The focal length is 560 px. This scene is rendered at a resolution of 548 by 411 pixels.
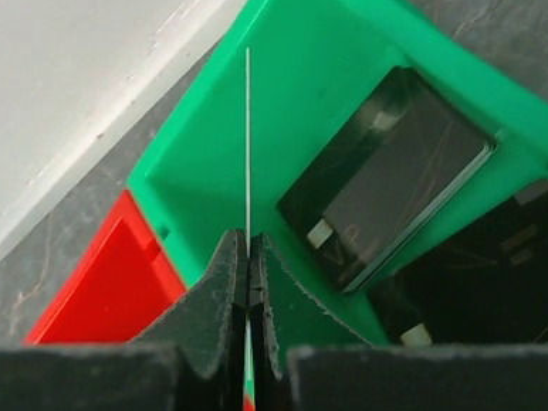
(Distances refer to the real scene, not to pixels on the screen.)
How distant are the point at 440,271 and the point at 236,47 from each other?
0.382 ft

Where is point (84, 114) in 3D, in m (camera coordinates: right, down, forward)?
(-0.137, -0.066, 0.394)

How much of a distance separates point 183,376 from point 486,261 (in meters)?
0.191

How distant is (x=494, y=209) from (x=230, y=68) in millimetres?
112

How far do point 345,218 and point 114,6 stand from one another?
7.70 inches

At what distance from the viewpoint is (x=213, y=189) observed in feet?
0.771

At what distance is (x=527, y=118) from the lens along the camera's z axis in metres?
0.138

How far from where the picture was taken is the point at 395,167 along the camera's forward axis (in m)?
0.229

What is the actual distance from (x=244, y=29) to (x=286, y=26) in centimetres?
1.5

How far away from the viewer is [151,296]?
0.878 ft

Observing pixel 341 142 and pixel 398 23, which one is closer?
pixel 398 23

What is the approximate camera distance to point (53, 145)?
411mm

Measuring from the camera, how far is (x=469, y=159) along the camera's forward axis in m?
0.210

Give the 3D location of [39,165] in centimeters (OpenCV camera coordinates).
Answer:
(-18.3, -3.1, 42.5)

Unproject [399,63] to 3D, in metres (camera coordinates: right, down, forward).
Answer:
(0.053, -0.060, 0.232)

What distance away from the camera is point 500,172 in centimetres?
21.2

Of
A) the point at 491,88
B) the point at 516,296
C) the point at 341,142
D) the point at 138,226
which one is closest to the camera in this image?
the point at 491,88

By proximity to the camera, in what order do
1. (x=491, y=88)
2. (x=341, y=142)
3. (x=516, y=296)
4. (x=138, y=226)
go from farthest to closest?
(x=341, y=142) > (x=138, y=226) > (x=516, y=296) > (x=491, y=88)

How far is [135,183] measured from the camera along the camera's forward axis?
0.229 meters

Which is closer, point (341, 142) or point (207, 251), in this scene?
point (207, 251)

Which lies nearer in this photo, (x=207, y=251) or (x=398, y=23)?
(x=398, y=23)

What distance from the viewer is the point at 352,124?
0.244 meters

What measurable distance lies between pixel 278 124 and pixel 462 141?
7.2cm
